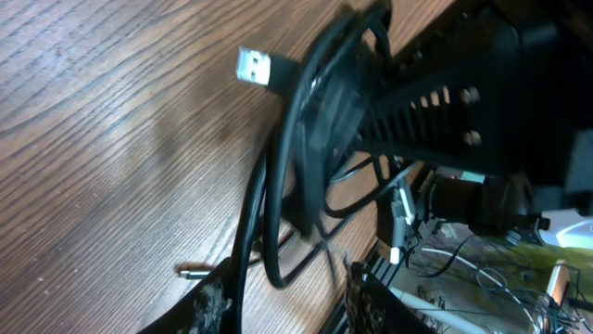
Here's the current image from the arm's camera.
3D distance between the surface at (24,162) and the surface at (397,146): 23.2 cm
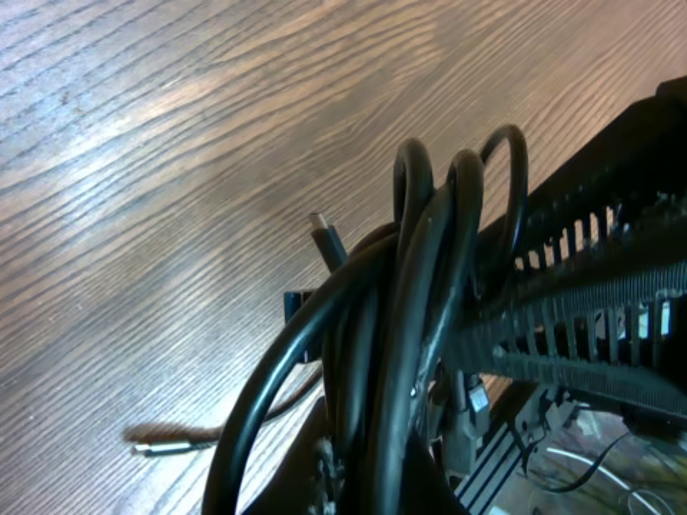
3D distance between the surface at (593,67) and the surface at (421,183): 48.2 cm
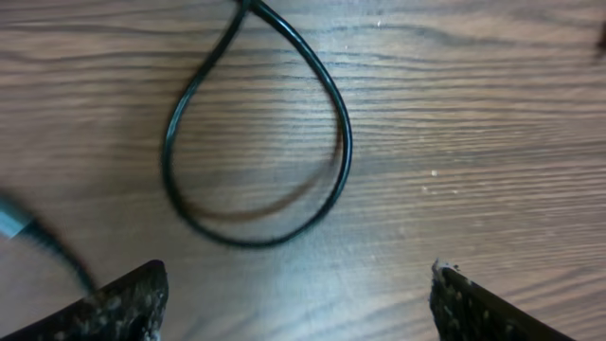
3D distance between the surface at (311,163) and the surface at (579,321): 24.1 cm
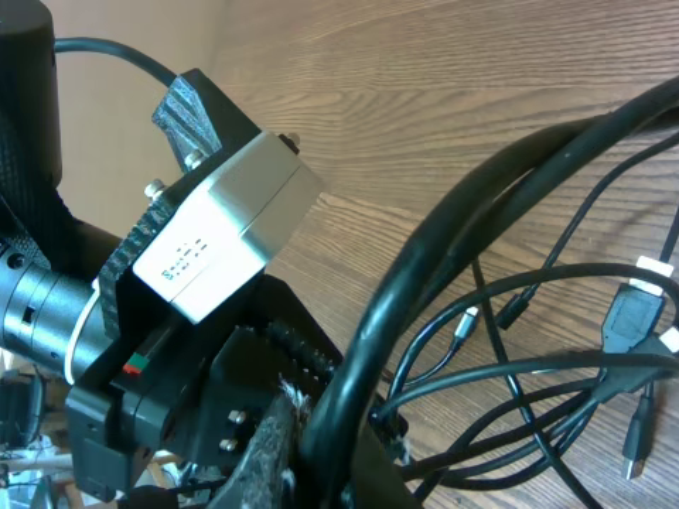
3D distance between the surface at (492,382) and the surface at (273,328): 23.6 cm
